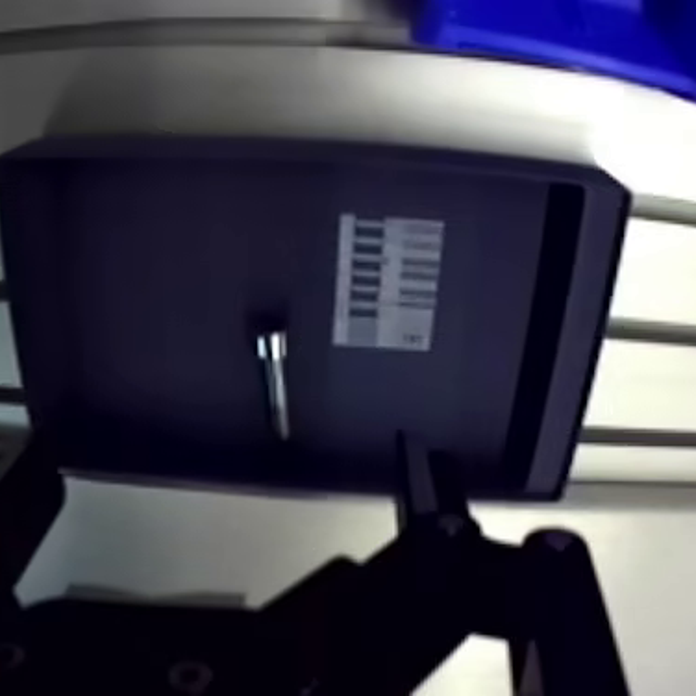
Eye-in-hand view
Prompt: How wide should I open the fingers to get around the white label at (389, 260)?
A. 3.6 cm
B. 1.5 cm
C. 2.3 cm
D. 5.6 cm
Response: A

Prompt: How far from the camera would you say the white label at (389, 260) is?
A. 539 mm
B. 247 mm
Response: B

